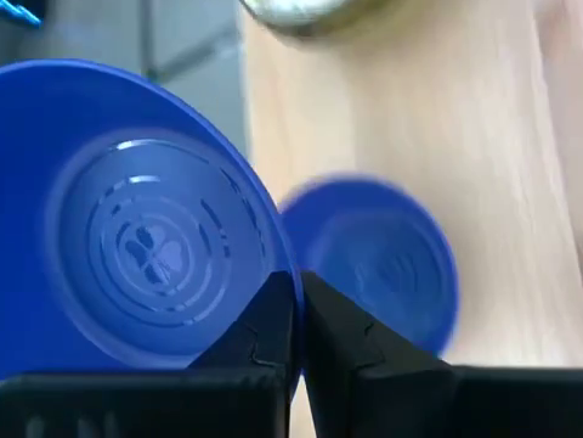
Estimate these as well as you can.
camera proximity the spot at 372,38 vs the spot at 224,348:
the spot at 224,348
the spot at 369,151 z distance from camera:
0.272 m
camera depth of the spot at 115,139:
0.128 m
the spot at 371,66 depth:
0.274 m
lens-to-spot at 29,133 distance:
0.119 m
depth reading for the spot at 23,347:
0.134 m
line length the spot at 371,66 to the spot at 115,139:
0.200 m
